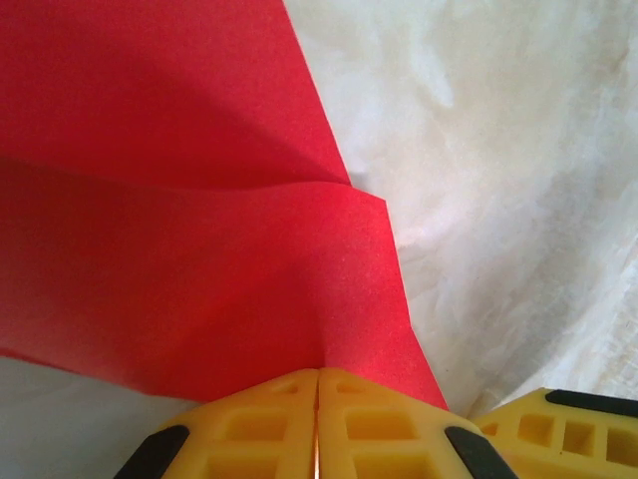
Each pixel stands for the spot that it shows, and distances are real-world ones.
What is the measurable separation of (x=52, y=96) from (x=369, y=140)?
0.054m

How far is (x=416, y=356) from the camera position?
0.372ft

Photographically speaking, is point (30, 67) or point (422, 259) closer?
point (30, 67)

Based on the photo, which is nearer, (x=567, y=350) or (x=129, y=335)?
(x=129, y=335)

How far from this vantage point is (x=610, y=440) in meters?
0.102

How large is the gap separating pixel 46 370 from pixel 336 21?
0.073 metres

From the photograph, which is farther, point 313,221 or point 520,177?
point 520,177

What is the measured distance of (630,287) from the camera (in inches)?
8.38

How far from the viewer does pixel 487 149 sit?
102mm

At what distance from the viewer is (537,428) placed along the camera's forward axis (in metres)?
0.115

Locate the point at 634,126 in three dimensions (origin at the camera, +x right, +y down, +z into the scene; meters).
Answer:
(0.123, -0.044, 0.148)

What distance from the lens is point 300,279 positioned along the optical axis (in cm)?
7.9

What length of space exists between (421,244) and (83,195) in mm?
75

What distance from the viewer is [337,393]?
7.6cm

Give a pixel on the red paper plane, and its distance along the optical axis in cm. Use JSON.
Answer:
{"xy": [189, 249], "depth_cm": 6.5}

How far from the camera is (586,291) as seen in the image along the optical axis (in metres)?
0.177

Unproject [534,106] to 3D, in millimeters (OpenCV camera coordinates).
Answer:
(61, -38, 107)
